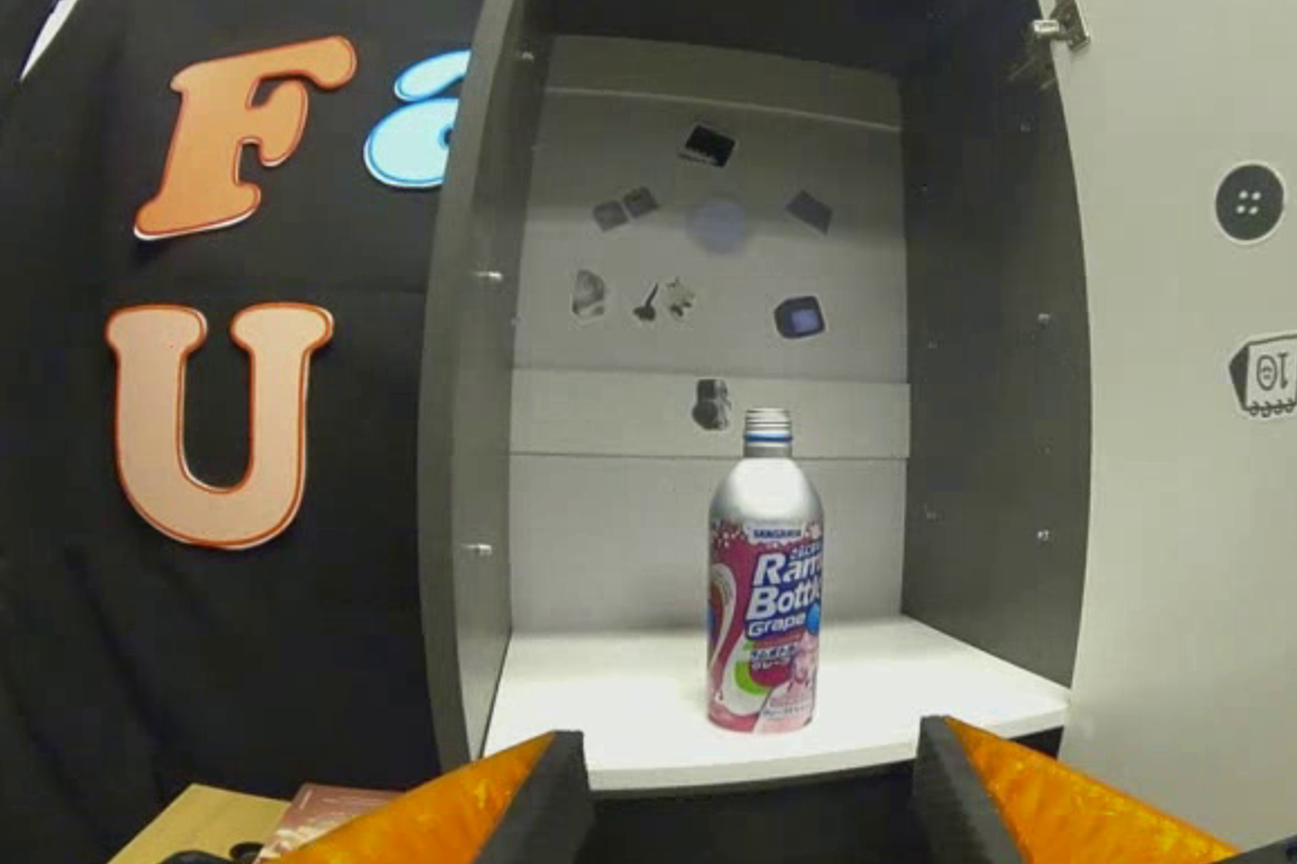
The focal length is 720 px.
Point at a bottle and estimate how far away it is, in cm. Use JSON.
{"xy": [761, 510], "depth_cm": 36.6}
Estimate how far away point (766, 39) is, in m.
0.606
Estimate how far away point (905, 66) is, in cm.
64.0
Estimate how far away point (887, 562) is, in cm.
64.0
